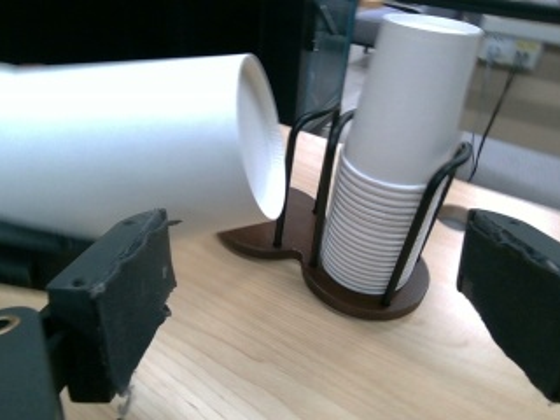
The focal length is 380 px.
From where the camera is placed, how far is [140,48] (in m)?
1.455

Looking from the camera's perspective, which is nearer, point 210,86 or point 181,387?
point 210,86

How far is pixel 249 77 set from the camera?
119 millimetres

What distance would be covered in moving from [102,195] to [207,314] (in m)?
0.190

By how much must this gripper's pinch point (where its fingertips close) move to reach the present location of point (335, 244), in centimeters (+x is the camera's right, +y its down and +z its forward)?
(3.1, 1.9, 17.4)

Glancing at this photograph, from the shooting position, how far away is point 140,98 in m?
0.107

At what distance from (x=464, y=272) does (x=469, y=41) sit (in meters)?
0.161

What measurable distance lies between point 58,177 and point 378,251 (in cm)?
20.9

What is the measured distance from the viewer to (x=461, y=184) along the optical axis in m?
0.460

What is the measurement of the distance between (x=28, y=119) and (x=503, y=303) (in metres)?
0.128

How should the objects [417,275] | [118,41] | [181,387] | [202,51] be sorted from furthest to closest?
1. [202,51]
2. [118,41]
3. [417,275]
4. [181,387]

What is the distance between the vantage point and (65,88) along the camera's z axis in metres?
0.110

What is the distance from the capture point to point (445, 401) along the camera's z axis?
23.7 cm

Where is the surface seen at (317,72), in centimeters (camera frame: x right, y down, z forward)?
(17.2, -62.8, 173.4)

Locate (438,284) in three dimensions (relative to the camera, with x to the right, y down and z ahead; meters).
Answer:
(0.135, 0.063, 0.321)

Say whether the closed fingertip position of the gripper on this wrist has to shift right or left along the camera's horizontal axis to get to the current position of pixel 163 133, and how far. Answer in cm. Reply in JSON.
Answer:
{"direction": "left", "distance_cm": 4.2}

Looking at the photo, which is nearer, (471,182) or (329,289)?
(329,289)

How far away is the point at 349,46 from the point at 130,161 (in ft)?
6.783

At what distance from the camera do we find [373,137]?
232mm

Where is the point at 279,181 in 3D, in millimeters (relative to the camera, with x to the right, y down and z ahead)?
(0, -10, 138)

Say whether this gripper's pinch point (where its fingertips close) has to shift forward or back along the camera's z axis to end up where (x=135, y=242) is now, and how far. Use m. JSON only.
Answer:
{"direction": "back", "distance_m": 0.037}

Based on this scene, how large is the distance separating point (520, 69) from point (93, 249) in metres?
1.499

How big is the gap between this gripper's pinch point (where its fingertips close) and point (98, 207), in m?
0.064

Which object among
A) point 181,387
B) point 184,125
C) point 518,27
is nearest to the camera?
point 184,125

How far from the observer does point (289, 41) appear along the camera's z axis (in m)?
1.440

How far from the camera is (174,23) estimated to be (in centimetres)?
146.5

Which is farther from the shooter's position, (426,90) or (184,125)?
(426,90)
